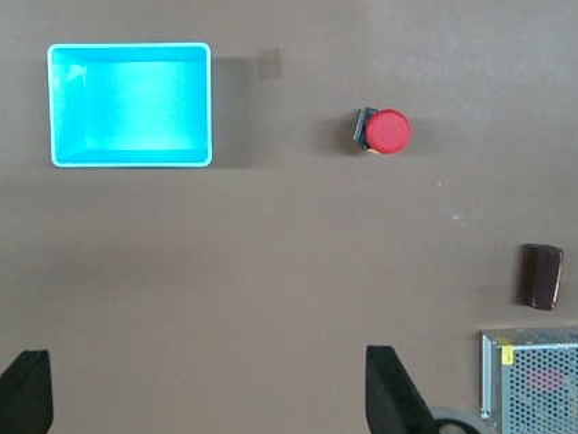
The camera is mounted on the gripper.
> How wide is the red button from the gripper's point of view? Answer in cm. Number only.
3.9
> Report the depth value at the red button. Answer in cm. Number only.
46.2
